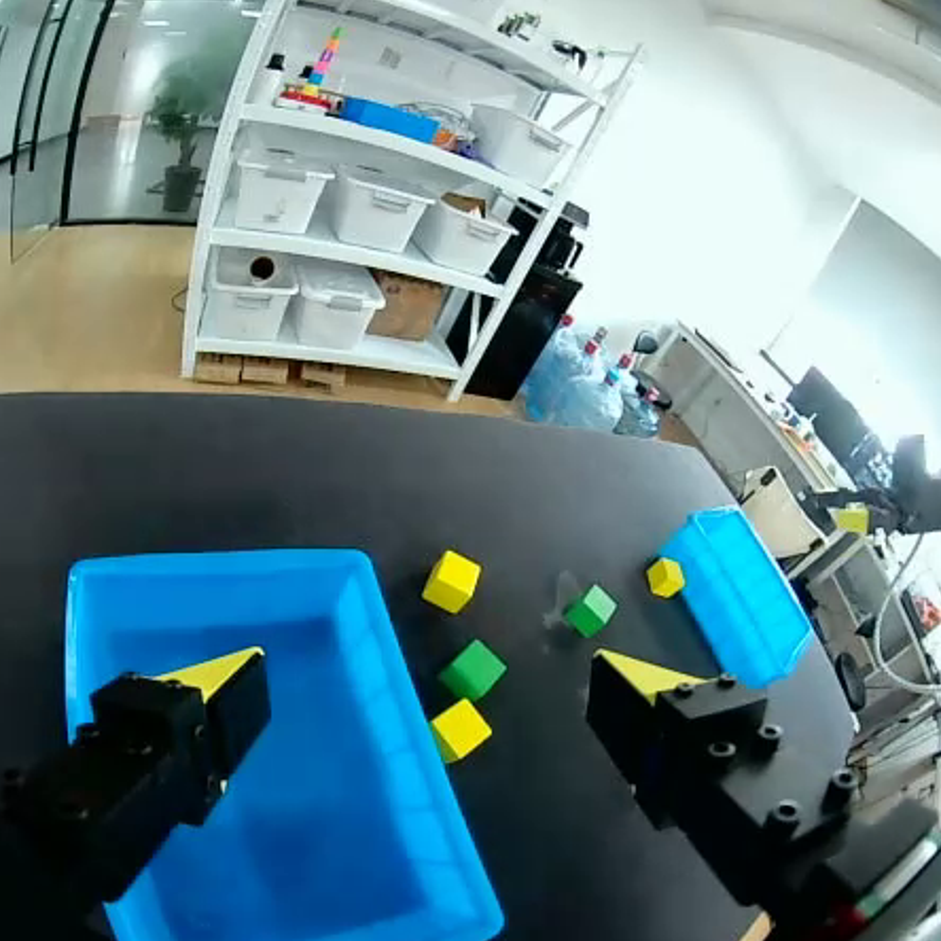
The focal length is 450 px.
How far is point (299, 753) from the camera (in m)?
0.22
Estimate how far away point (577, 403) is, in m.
1.80
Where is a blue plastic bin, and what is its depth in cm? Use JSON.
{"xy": [742, 602], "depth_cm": 38.7}
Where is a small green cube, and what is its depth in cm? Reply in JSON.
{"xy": [592, 611], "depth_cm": 35.3}
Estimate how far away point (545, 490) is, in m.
0.49
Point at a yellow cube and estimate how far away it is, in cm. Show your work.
Position in the image: (452, 586)
Edges: (440, 607), (464, 558)
Apparent size = √((464 - 440)² + (607 - 558)²) = 55 px
True size ≈ 4.1 cm
Depth = focal length × true size / apparent size = 450 × 4.1 / 55 = 33.5 cm
